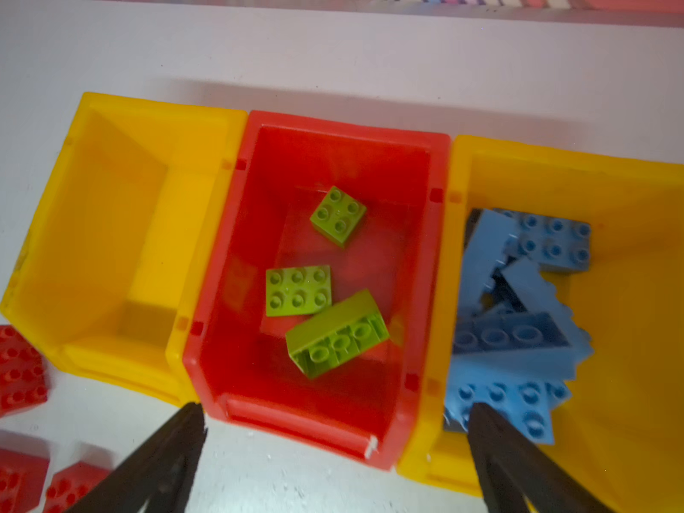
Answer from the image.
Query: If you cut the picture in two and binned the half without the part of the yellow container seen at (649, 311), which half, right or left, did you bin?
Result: Left.
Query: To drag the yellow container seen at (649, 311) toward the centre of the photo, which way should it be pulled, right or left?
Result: Left.
